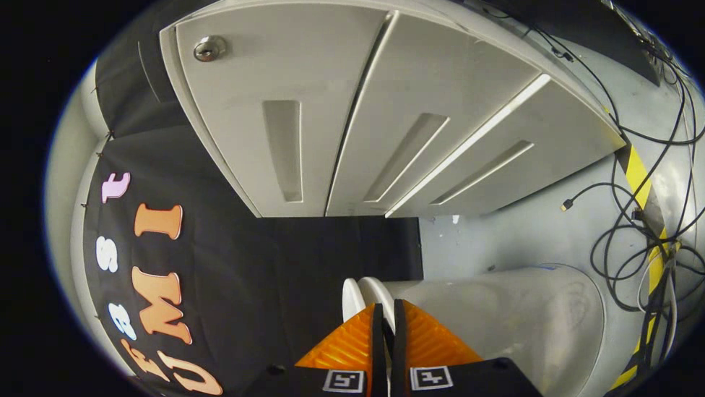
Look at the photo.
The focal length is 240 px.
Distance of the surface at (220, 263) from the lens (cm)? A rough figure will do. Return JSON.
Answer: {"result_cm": 92}
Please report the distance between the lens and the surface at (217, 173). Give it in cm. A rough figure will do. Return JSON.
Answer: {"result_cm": 101}
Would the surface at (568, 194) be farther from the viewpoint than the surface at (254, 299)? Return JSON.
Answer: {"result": false}
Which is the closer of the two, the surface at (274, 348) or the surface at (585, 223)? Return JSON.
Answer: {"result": "surface at (585, 223)"}
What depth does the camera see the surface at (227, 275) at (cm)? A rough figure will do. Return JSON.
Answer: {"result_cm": 91}
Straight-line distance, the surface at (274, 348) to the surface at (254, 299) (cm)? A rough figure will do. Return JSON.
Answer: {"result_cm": 30}
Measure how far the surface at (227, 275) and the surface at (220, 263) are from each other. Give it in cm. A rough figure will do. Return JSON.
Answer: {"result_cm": 7}
